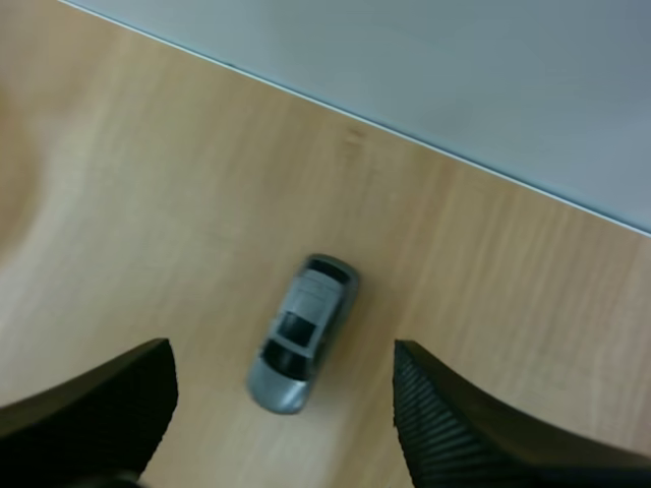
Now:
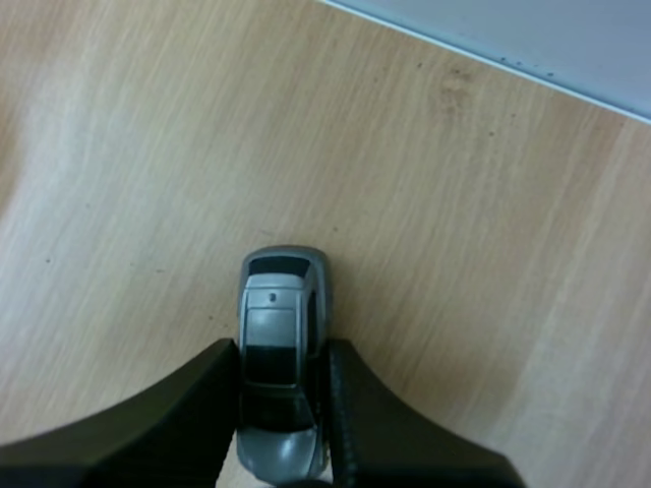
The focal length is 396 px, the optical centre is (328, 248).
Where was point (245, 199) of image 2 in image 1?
[211, 216]
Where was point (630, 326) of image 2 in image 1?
[467, 296]
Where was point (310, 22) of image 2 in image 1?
[257, 96]
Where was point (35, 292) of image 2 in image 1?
[50, 286]
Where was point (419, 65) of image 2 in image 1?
[329, 126]
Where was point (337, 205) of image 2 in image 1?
[275, 220]
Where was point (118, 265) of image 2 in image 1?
[116, 265]
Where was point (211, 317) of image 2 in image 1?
[185, 300]
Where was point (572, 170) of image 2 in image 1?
[428, 195]
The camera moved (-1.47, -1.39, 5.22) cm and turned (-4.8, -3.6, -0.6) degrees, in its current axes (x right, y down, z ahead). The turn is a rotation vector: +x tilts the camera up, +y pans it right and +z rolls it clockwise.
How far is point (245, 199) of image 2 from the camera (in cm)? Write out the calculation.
Match in image 1: (211, 216)
Lens distortion: small
Without the rotation = (211, 216) rotated by (4.8, 3.6, 0.6) degrees = (237, 182)
Parallax in y = 182 − 199 = -17 px
Pixels from centre = 182 − 248 = -66 px
Depth = (focal length × move down − pixels from centre × move ahead) ÷ parallax = (396 × (-1.39) − (-66) × 5.22) ÷ (-17) = (-550.44 − (-344.52)) ÷ (-17) = -205.92 ÷ (-17) = 12.1 cm
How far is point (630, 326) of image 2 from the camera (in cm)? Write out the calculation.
Match in image 1: (467, 296)
Lens distortion: small
Without the rotation = (467, 296) rotated by (4.8, 3.6, 0.6) degrees = (494, 265)
Parallax in x = 494 − 630 = -136 px
Pixels from centre = 494 − 328 = 166 px
Depth = (focal length × move right − pixels from centre × move ahead) ÷ parallax = (396 × (-1.47) − 166 × 5.22) ÷ (-136) = (-582.12 − 866.52) ÷ (-136) = -1448.64 ÷ (-136) = 10.7 cm
